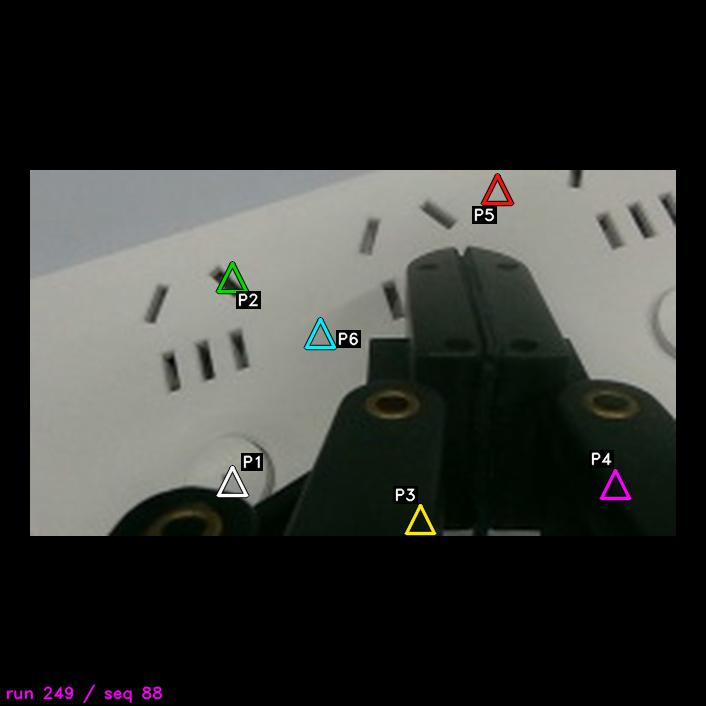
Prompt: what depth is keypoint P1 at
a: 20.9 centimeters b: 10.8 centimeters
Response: b: 10.8 centimeters

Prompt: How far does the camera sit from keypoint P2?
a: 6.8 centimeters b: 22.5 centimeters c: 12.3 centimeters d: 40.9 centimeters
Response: c: 12.3 centimeters

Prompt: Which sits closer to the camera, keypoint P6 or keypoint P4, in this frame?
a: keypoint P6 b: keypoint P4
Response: b: keypoint P4

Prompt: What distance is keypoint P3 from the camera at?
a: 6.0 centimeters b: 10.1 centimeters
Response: a: 6.0 centimeters

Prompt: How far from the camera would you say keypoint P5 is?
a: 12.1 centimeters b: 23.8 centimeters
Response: a: 12.1 centimeters

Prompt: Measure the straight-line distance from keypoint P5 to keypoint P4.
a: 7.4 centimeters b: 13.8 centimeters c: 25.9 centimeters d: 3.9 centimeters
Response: a: 7.4 centimeters

